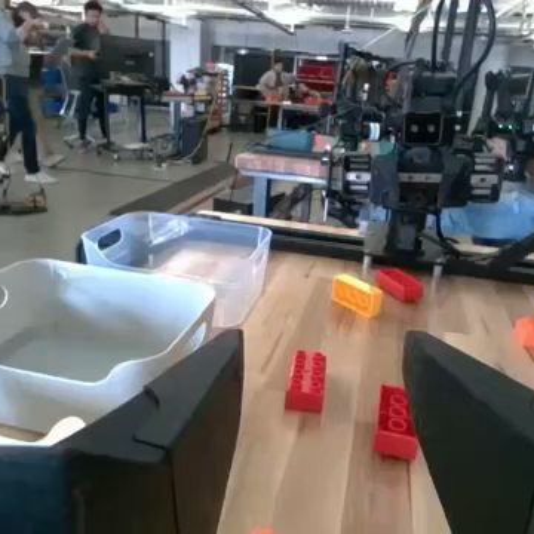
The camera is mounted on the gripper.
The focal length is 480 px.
1. With the white bin at (52, 338) as the goal, is the required motion of the red block at (306, 380) to the left or to the right in the image?
a) left
b) right
a) left
2. In the photo, which way is toward the red block at (306, 380) for the gripper, vertically speaking?
a) up
b) down
b) down
3. Would a 60 centimetres forward shift leave the gripper's fingertips beyond the white bin at (52, 338)?
a) Yes
b) No
a) Yes
